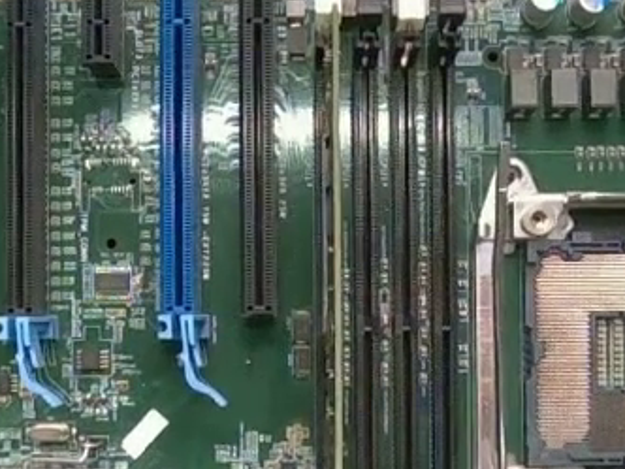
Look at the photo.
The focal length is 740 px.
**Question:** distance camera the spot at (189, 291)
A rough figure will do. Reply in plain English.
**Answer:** Looks like 7 inches.

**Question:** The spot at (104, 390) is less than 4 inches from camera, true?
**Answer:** No

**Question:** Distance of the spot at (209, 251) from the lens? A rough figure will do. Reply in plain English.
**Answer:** The spot at (209, 251) sits about 8 inches away.

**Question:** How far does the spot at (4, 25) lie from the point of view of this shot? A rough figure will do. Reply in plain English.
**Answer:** Maybe 8 inches.

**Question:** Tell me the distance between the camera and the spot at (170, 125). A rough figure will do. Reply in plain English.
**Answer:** Roughly 8 inches.

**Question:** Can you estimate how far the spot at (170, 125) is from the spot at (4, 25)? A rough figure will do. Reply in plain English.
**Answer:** About 2 inches apart.

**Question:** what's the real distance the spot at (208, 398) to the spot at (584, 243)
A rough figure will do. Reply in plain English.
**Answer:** About 4 inches apart.

